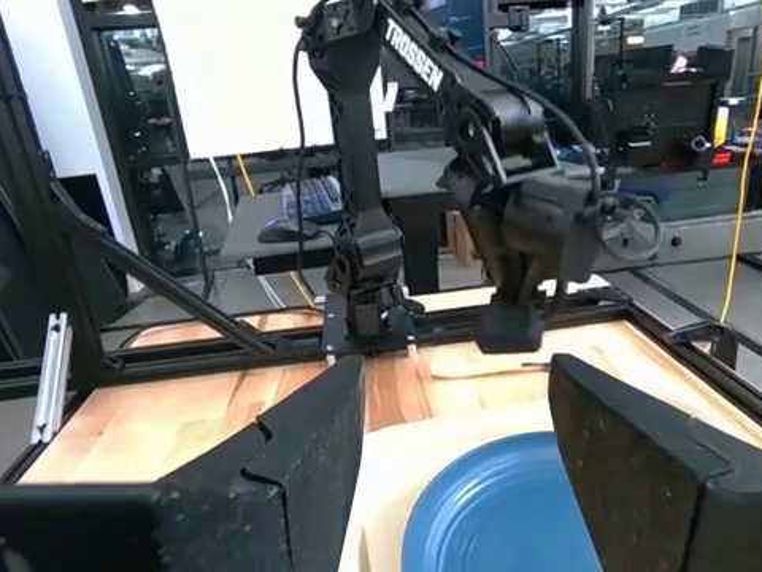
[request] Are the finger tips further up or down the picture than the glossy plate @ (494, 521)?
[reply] up
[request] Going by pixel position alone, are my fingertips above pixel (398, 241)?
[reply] no
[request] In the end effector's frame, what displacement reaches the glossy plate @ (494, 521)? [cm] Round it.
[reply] 5 right / 26 down / 22 forward
